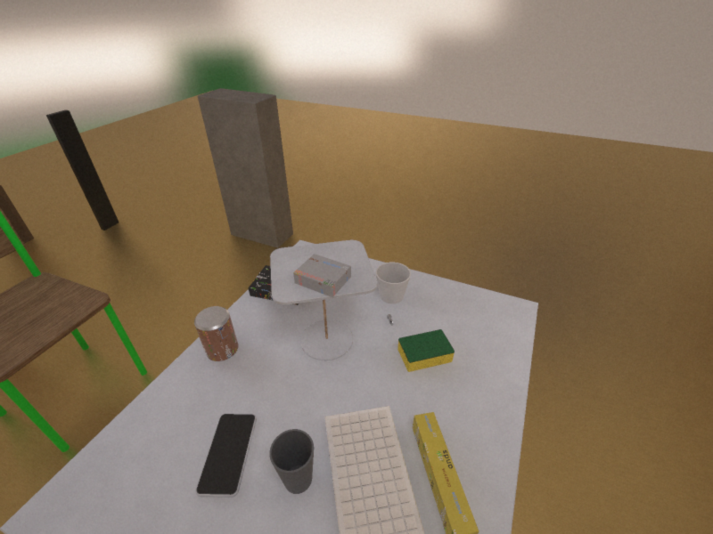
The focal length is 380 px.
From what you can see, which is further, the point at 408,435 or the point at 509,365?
the point at 509,365

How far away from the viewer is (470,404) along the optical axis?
2.553ft

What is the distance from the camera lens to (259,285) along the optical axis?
1.033 m

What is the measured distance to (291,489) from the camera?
0.629 m

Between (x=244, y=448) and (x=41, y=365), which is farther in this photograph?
(x=41, y=365)

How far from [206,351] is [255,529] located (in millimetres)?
381

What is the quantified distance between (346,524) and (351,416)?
18.5cm

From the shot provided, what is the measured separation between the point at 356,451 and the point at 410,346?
25.7 cm

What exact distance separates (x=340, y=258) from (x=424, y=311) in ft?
1.023

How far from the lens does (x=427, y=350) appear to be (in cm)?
84.2

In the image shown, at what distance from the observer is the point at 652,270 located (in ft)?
7.626

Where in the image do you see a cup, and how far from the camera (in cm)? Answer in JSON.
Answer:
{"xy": [392, 276], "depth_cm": 104.5}

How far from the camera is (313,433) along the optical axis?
2.395ft

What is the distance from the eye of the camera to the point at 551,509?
128.8 cm

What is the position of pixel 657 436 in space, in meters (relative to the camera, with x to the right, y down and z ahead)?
(1.178, 0.665, 1.490)

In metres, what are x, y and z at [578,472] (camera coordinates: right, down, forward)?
(0.809, 0.748, 1.385)

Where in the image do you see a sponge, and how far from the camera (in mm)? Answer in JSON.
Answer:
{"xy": [425, 350], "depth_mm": 842}

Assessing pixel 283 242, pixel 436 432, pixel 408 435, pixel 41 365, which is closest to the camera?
pixel 436 432

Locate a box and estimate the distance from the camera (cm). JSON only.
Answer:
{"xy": [323, 275], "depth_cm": 71.7}

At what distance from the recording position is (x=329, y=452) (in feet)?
2.261
